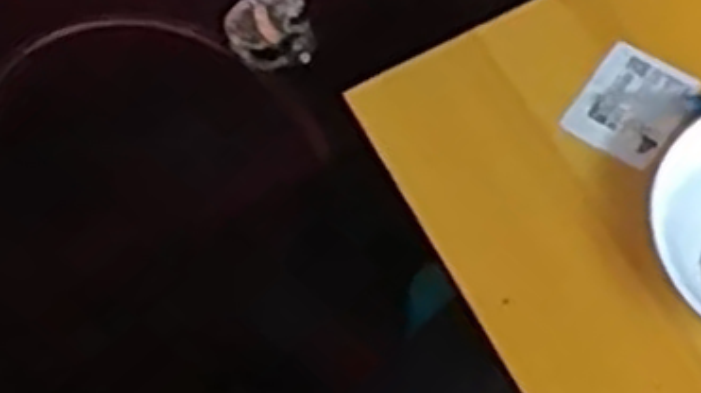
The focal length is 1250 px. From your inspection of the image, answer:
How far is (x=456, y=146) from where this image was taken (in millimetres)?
584

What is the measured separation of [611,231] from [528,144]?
0.058 meters

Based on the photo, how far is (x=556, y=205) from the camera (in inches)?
22.44

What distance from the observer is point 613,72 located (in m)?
0.591

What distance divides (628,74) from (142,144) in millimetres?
231

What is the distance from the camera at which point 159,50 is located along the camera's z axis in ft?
1.845

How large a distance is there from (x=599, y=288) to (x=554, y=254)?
0.084 feet

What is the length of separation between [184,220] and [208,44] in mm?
114

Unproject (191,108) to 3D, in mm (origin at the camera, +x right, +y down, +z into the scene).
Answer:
(-73, -41, 598)

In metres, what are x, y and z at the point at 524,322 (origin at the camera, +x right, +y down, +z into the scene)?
(0.076, 0.055, 0.543)

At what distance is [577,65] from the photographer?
0.594 meters

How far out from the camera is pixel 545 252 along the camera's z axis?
0.559 m

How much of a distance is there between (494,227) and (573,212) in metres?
0.038

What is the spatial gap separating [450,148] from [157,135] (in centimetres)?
13.6

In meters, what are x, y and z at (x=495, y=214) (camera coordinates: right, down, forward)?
(0.066, 0.008, 0.568)

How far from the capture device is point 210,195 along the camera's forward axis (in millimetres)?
658

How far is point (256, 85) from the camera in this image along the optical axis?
0.617 meters

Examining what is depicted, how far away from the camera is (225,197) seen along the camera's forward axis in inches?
26.24
